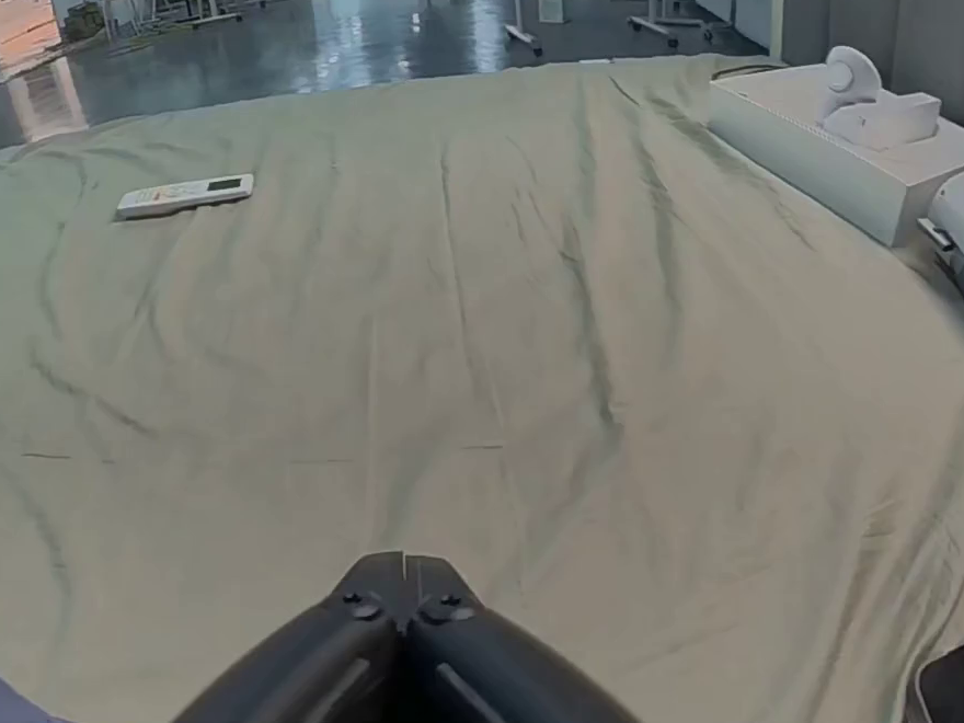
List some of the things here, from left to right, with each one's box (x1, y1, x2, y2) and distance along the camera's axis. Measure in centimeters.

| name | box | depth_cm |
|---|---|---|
| white remote control | [115, 173, 254, 219] | 66.3 |
| white VR controller | [818, 45, 941, 151] | 47.5 |

